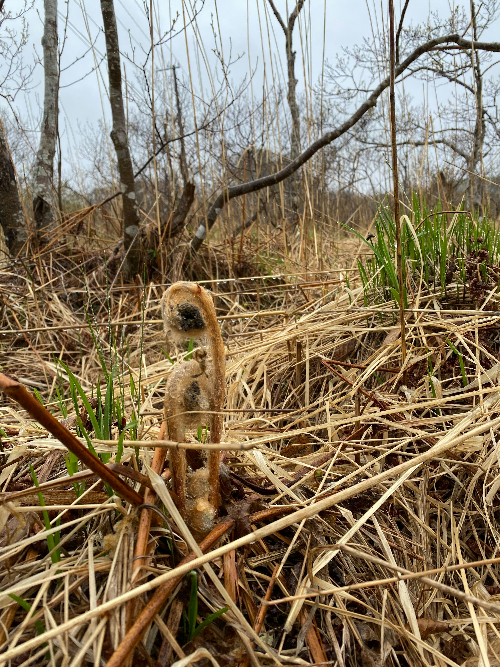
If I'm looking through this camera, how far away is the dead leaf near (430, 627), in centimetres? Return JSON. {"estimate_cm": 24.7}
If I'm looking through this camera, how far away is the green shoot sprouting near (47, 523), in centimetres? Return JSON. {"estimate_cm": 21.9}
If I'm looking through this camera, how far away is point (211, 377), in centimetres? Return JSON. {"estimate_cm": 23.5}
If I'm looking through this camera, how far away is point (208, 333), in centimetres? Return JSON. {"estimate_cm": 23.2}
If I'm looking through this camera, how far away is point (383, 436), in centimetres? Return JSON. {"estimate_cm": 35.5}
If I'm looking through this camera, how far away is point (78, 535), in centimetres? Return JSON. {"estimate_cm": 23.9}
